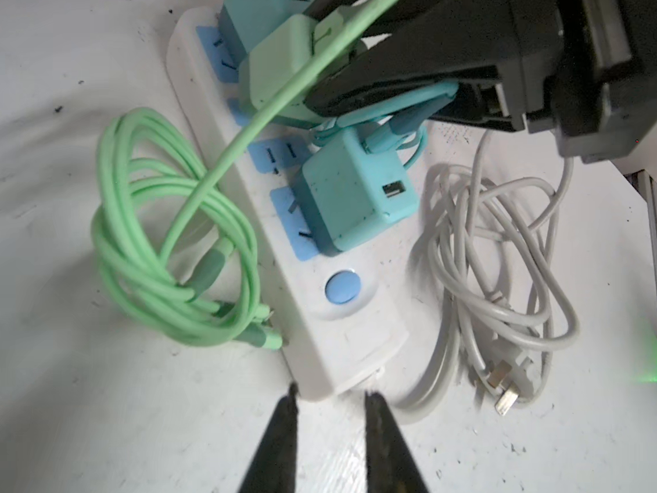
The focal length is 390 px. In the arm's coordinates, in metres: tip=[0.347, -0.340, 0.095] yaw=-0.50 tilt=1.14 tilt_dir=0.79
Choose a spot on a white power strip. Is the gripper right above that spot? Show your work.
White power strip: pixel (341, 337)
Going straight down, the gripper lands at: (225, 433)
Error right in the picture ≈ 0.037 m
Error up in the picture ≈ 0.033 m
Picture right, in the arm's axes = (cos(yaw), sin(yaw)) = (cos(-0.50), sin(-0.50)) = (0.878, -0.479)
Picture up, in the arm's axes = (-sin(yaw), cos(yaw)) = (0.479, 0.878)
Move = error right · picture right + error up · picture up = 0.037 · (0.878, -0.479) + 0.033 · (0.479, 0.878) = (0.048, 0.011) m
Goal = tip + move = (0.347, -0.340) + (0.048, 0.011) = (0.395, -0.329) m
Distance to move = √(0.048² + 0.011²) = 0.049 m
Lined up (within 0.02 m)? 0.049 ≥ 0.02, so no
